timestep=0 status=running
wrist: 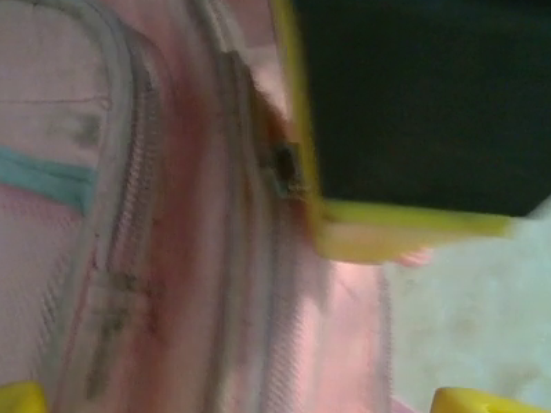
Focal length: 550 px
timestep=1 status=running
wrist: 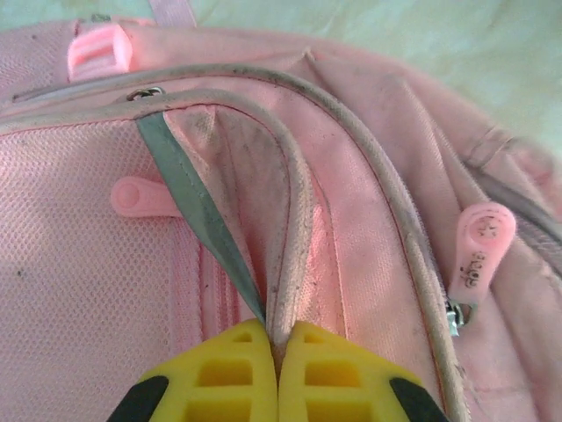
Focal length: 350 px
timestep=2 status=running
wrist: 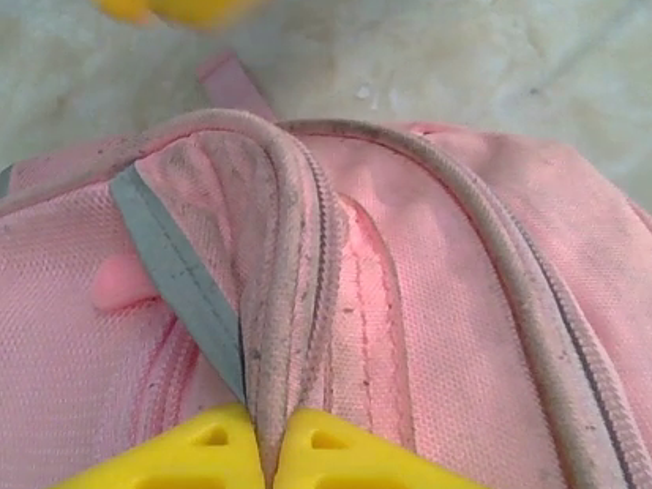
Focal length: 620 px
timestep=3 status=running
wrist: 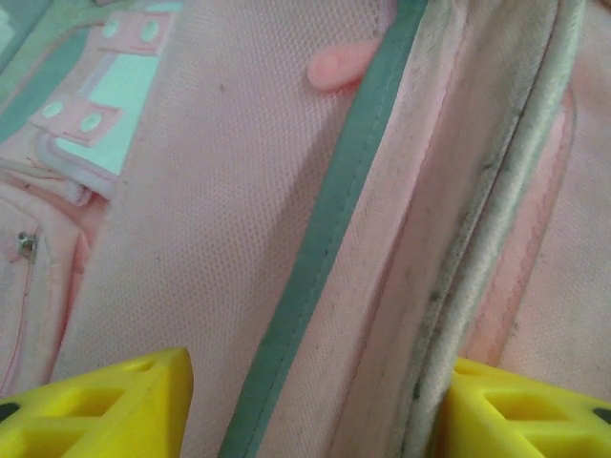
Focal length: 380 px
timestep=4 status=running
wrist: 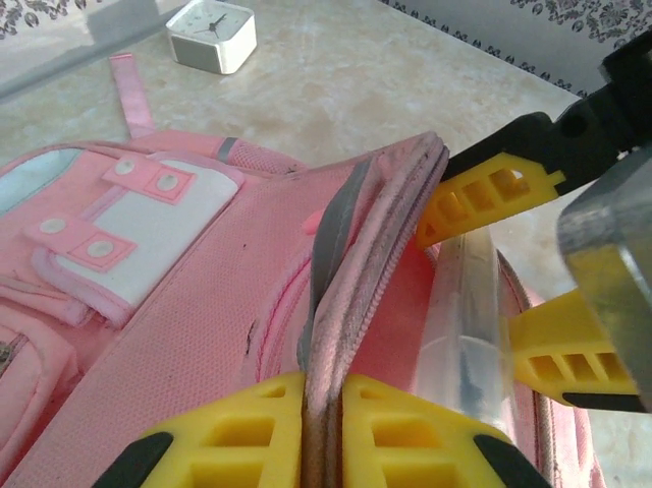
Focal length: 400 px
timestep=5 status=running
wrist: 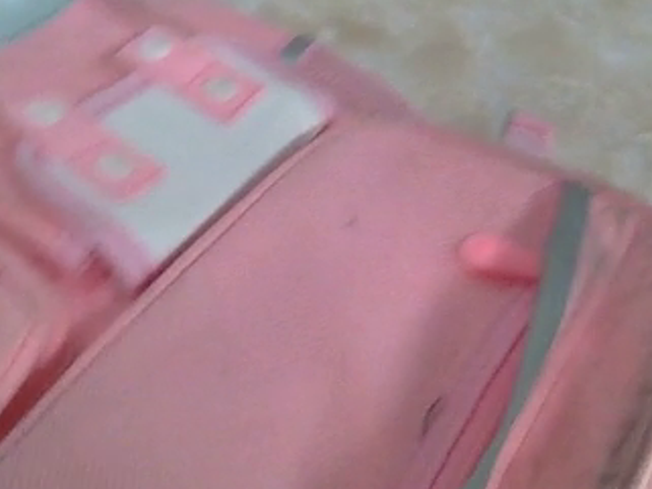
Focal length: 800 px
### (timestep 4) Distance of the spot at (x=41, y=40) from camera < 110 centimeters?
Yes.

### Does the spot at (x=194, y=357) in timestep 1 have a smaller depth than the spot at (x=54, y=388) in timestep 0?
Yes.

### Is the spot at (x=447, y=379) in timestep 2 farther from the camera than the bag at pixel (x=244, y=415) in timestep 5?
No.

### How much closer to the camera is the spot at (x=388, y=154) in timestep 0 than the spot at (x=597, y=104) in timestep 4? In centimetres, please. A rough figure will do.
3

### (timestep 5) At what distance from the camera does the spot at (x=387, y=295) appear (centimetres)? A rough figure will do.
24

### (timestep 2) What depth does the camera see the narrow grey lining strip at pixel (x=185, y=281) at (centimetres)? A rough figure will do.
11

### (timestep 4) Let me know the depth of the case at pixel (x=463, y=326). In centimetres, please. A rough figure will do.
14

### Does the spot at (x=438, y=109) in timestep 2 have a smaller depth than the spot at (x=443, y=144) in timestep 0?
No.

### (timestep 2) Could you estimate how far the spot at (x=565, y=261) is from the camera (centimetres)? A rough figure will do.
14

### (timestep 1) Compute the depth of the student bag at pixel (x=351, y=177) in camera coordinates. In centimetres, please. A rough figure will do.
11

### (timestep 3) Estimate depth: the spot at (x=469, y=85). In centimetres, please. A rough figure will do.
9

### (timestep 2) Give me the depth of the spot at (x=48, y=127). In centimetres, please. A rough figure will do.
40

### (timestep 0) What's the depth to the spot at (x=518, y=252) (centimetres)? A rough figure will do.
21

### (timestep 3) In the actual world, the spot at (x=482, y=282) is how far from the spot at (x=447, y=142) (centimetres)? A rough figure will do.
4

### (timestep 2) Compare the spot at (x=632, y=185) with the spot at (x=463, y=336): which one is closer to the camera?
spot at (x=463, y=336)

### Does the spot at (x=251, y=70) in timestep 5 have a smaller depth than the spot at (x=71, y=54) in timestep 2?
Yes.

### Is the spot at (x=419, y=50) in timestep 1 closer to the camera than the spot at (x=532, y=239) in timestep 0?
Yes.

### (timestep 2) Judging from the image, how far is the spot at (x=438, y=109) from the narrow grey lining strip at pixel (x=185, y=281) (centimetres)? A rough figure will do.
23

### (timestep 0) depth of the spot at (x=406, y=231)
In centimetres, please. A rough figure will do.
9

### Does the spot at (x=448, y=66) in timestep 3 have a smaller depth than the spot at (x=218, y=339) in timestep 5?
Yes.

